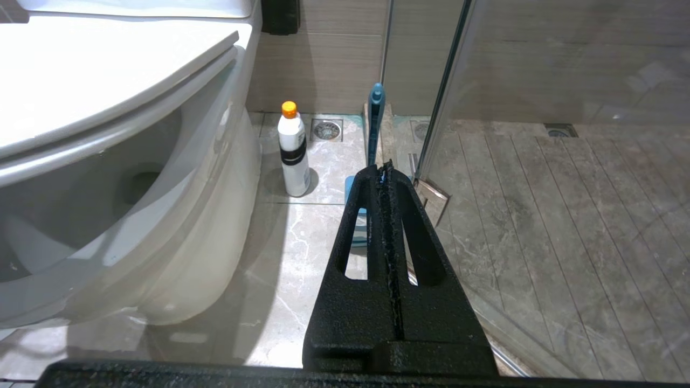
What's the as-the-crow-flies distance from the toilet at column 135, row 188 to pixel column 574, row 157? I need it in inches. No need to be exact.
about 27 in

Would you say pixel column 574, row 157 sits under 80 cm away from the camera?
yes

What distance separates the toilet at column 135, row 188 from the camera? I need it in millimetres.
about 637 mm

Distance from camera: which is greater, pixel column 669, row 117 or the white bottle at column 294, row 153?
the white bottle at column 294, row 153

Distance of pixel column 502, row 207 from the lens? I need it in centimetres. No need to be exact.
about 45 cm

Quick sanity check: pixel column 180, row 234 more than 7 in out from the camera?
yes

